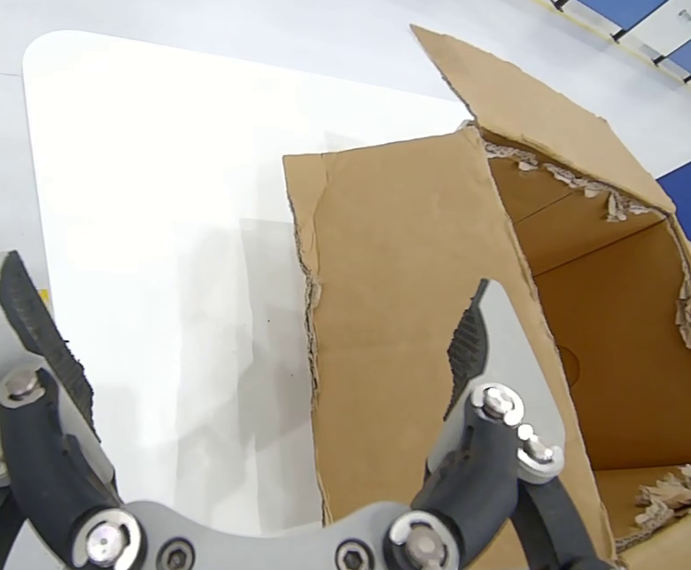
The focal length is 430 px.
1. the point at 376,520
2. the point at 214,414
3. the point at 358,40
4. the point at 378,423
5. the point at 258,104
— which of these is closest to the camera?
the point at 376,520

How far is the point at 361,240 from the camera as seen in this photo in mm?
234

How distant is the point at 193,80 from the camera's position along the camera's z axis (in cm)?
36.0

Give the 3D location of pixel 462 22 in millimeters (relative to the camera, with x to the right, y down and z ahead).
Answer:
(761, -1690, 2787)

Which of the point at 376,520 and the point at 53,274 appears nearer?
the point at 376,520

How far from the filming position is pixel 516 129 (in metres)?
0.304

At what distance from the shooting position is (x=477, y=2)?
309.4 centimetres

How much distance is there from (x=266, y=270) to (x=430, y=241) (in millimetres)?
145

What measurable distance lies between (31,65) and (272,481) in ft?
1.125

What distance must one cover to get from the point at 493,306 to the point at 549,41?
14.515 feet

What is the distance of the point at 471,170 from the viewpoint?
10.00 inches

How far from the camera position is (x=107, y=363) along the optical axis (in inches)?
9.18

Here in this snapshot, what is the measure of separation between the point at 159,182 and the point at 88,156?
0.054m

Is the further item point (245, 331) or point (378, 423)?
point (245, 331)

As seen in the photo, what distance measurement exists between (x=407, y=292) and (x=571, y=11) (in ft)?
18.338

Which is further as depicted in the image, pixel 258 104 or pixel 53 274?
pixel 258 104

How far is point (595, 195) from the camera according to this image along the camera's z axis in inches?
15.12

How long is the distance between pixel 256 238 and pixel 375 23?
220.0 cm

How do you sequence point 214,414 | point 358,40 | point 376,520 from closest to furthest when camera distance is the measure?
point 376,520, point 214,414, point 358,40

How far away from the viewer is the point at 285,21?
168.0 cm

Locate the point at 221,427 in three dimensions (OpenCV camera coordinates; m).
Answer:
(-0.078, 0.091, 0.264)

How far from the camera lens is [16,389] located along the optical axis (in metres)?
0.070

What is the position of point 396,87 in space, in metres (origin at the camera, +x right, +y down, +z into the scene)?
(0.237, -0.911, 1.979)
